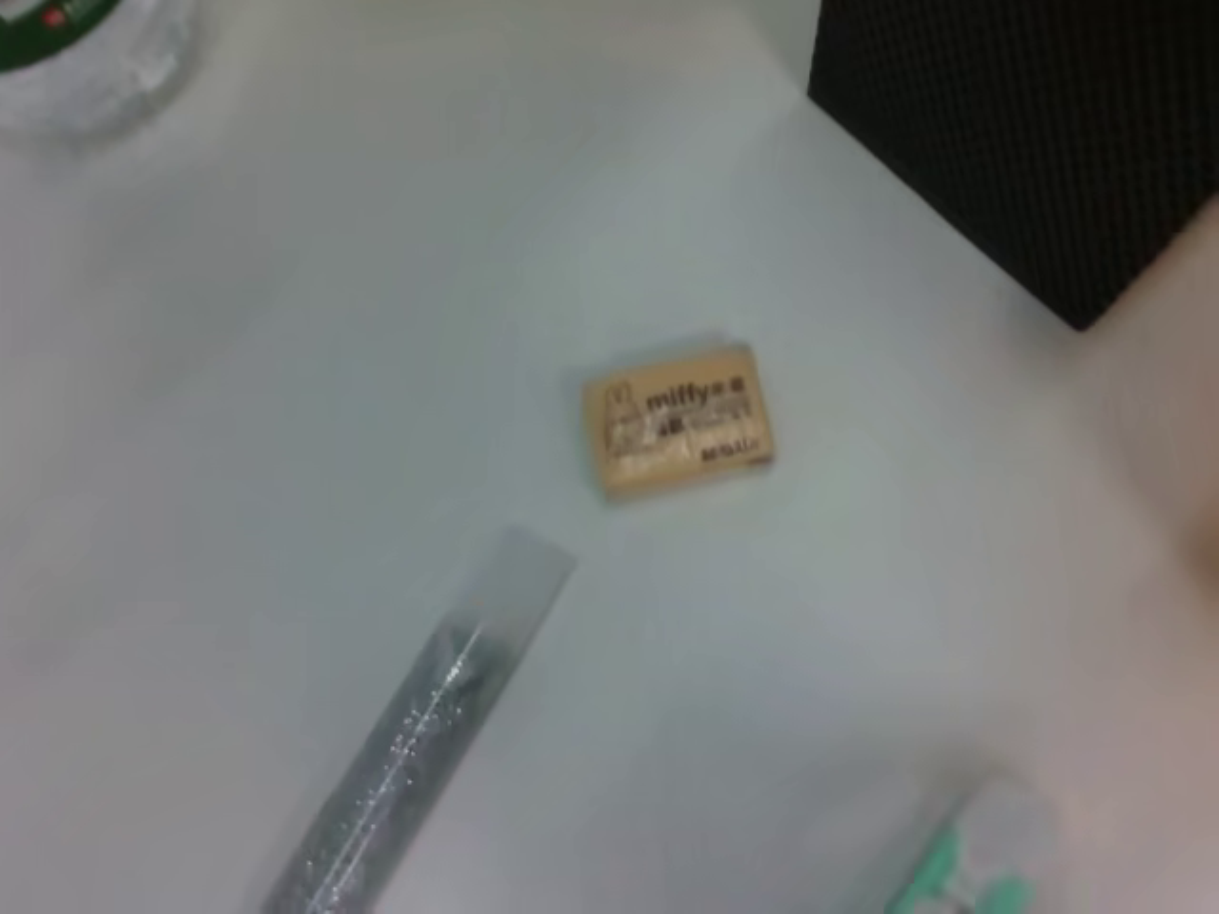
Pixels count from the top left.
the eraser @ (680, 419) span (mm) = 31
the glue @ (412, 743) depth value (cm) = 19.8
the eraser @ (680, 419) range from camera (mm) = 198
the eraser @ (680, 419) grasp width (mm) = 22
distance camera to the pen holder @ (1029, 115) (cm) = 17.6
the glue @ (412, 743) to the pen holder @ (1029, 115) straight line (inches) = 5.6
